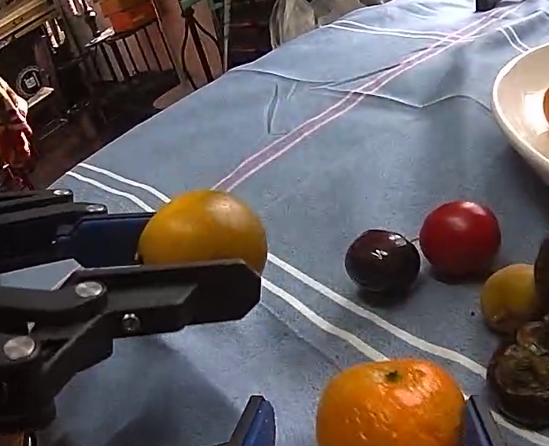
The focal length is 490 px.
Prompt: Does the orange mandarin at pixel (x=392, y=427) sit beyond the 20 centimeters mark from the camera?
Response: no

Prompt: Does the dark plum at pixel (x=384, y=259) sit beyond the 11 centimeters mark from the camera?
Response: yes

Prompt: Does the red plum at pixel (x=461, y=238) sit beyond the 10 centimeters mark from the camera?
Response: yes

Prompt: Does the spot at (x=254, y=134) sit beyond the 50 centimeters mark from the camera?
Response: no

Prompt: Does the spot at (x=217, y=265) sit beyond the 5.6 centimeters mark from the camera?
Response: yes

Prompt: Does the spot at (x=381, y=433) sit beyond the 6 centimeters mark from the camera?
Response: yes

